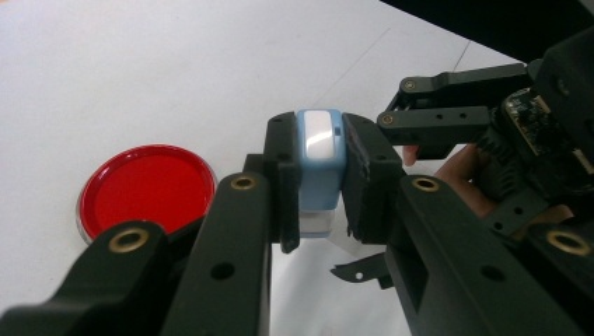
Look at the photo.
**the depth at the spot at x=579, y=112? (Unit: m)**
About 0.11 metres.

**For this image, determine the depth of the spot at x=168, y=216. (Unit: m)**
The camera is 0.18 metres from the spot at x=168, y=216.

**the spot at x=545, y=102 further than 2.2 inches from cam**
Yes

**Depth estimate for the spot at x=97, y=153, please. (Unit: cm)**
Roughly 21 centimetres.

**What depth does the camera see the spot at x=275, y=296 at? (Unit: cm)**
Around 17 centimetres.

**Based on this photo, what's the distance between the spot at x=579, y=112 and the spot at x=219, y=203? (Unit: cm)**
Estimated: 13 centimetres.

